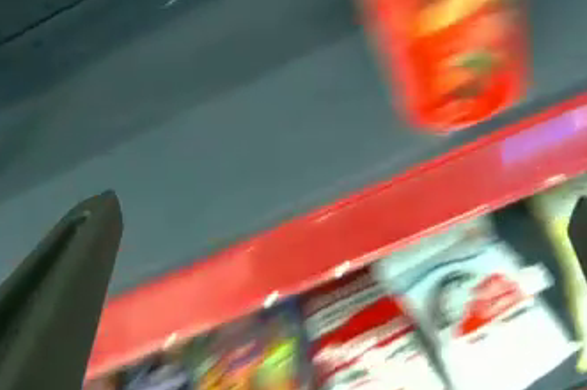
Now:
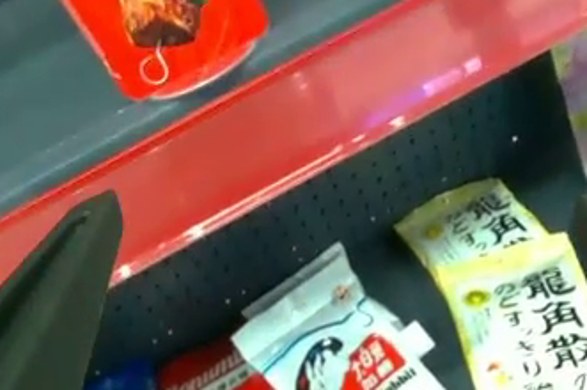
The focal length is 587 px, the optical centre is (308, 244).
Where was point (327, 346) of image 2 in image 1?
[455, 278]
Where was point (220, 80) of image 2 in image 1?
[494, 117]
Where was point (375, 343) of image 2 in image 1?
[496, 279]
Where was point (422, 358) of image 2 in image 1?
[539, 295]
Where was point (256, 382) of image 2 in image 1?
[393, 299]
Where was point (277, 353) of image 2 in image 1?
[412, 279]
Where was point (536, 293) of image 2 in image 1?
out of view
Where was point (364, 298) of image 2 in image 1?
[496, 240]
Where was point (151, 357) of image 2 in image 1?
hidden
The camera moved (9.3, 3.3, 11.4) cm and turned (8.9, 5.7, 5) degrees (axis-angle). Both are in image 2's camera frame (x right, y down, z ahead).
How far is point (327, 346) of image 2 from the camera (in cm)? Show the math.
In image 1: (455, 278)
Lens distortion: small
Corrected for the turn = (455, 278) rotated by (-8.9, -5.7, -5) degrees = (403, 359)
Parallax in x = 403 - 327 = 76 px
Pixels from centre = 403 - 308 = 95 px
Depth = (focal length × move right - pixels from centre × move ahead) / parallax = (587 × 9.3 - 95 × 11.4) / 76 = (5459.1 - 1083) / 76 = 4376.1 / 76 = 57.6 cm
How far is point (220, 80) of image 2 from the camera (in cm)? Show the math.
In image 1: (494, 117)
Lens distortion: small
Corrected for the turn = (494, 117) rotated by (-8.9, -5.7, -5) degrees = (421, 200)
Parallax in x = 421 - 220 = 201 px
Pixels from centre = 421 - 308 = 113 px
Depth = (focal length × move right - pixels from centre × move ahead) / parallax = (587 × 9.3 - 113 × 11.4) / 201 = (5459.1 - 1288.2) / 201 = 4170.9 / 201 = 20.8 cm
